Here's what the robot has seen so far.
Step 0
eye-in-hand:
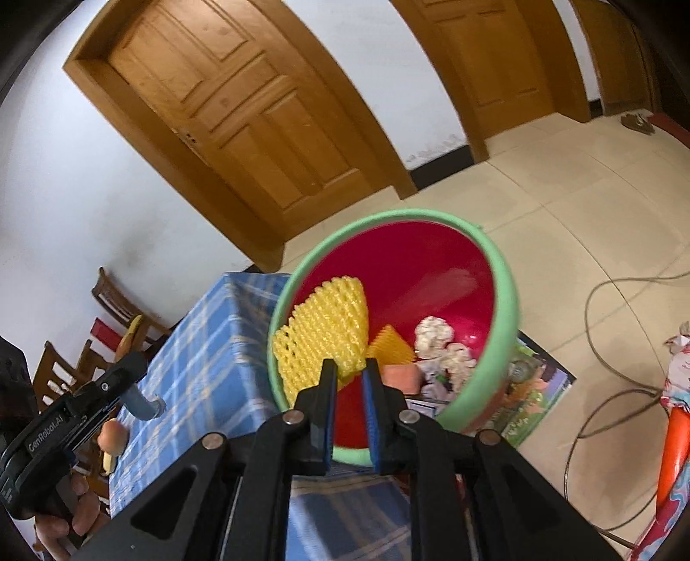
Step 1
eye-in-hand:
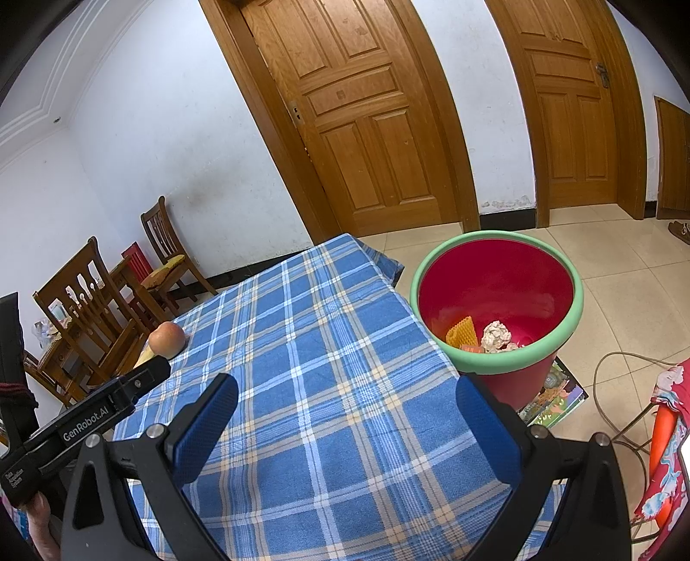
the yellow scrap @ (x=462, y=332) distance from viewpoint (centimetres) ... 46.1
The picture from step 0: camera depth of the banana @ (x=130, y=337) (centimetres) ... 136.5
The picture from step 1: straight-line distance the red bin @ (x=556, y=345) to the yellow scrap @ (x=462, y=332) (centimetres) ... 25.6
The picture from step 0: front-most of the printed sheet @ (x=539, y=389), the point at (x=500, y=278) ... point at (x=500, y=278)
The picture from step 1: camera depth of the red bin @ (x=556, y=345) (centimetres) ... 20.6
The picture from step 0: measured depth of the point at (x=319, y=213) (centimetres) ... 153.2
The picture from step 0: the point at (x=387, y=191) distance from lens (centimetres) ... 138.5
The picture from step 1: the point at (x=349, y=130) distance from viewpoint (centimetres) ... 129.3
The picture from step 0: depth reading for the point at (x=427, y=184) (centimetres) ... 119.5
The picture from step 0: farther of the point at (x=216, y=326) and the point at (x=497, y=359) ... point at (x=216, y=326)
